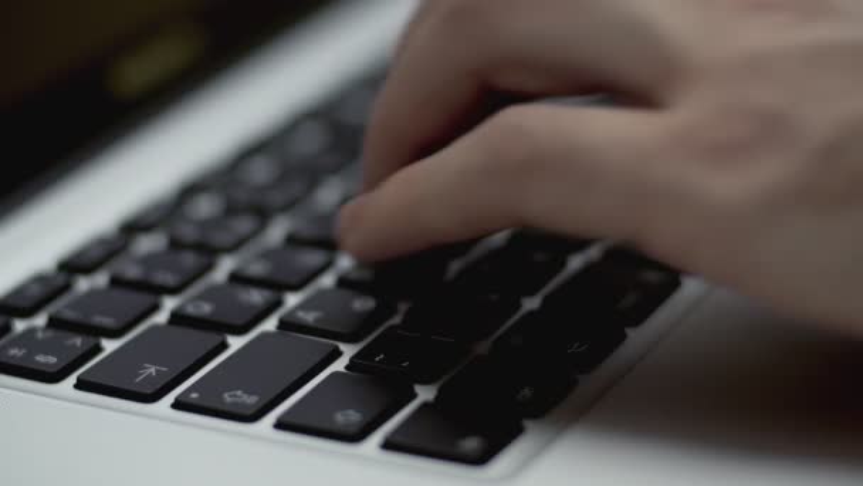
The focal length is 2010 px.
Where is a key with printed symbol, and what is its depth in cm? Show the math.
Position in the image: (257, 377)
Endpoints: (176, 408), (332, 344)
Span in pixels = √((332 − 176)² + (408 − 344)²) = 169 px
Physical span ≈ 2.6 cm
Distance = focal length × physical span / span in pixels = 2010 × 2.6 / 169 = 30.9 cm
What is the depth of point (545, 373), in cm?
30.4
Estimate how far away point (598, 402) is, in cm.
30.2
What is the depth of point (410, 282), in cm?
34.1
